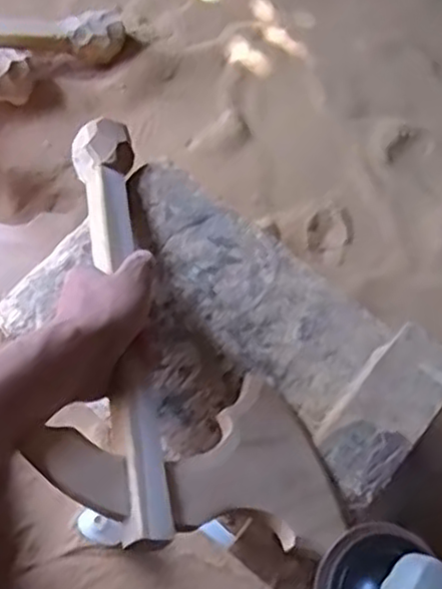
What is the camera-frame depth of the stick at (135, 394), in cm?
53.6
